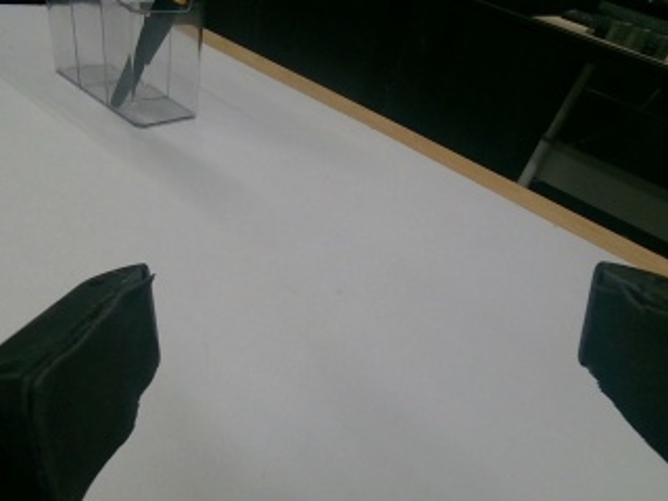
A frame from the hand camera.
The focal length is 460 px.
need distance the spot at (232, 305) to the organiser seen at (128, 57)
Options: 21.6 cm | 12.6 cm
21.6 cm
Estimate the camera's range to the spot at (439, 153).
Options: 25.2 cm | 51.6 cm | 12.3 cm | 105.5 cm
51.6 cm
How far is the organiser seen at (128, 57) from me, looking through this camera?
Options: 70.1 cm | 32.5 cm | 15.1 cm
32.5 cm
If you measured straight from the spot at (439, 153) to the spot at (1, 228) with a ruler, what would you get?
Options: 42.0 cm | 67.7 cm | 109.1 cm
42.0 cm
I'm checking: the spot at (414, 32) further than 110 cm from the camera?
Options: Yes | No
Yes
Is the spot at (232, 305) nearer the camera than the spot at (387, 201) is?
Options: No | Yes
Yes
